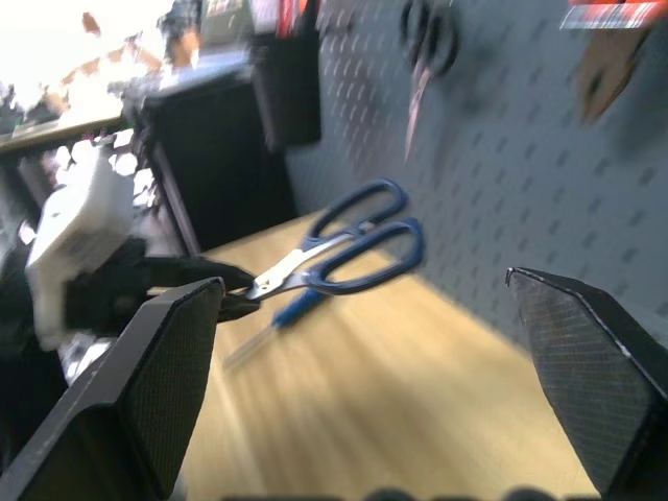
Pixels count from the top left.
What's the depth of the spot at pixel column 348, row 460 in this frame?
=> About 29.9 centimetres
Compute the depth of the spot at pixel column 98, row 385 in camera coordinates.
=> About 6.2 centimetres
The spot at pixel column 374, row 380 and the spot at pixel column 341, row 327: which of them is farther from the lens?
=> The spot at pixel column 341, row 327
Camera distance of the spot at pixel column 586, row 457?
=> About 7.5 centimetres
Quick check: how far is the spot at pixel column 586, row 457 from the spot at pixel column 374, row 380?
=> About 29.3 centimetres
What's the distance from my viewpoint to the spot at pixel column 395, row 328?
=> About 41.0 centimetres
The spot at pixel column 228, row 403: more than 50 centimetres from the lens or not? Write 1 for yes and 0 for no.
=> 0
